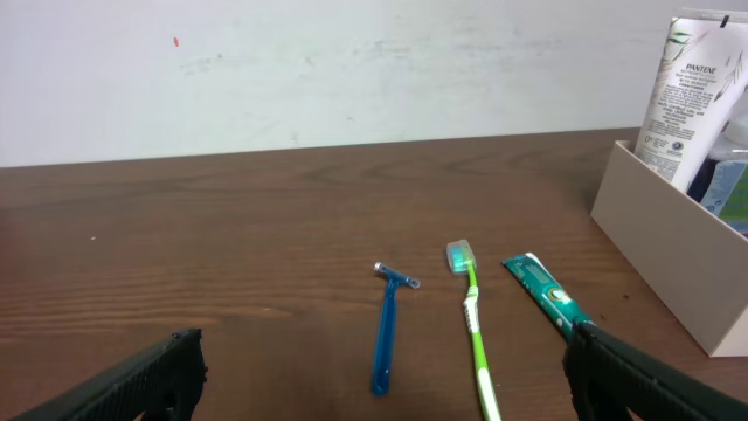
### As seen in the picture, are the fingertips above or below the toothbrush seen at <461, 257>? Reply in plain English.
In the picture, the fingertips are below the toothbrush seen at <461, 257>.

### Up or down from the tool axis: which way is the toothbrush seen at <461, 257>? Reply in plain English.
In the tool frame, the vertical direction toward the toothbrush seen at <461, 257> is down.

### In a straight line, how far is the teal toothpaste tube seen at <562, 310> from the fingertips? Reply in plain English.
Estimated at 25.4 cm.

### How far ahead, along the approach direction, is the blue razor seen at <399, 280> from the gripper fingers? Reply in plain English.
21.5 cm along the approach axis.

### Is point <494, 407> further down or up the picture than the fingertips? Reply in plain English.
In the picture, point <494, 407> appears further down.

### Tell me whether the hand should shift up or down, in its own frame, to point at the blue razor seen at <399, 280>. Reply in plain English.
To aim directly at the blue razor seen at <399, 280>, the end effector must shift, in its own frame, down.

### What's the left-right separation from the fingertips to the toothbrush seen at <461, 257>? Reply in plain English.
Around 8.0 cm to the right.

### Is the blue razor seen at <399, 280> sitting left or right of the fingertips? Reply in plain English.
From what I can see, right.

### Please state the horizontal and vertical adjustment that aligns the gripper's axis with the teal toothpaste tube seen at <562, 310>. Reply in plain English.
You'd move 14.7 cm to the right and 12.8 cm down.

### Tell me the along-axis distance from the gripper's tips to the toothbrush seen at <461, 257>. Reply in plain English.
It's 23.3 cm.

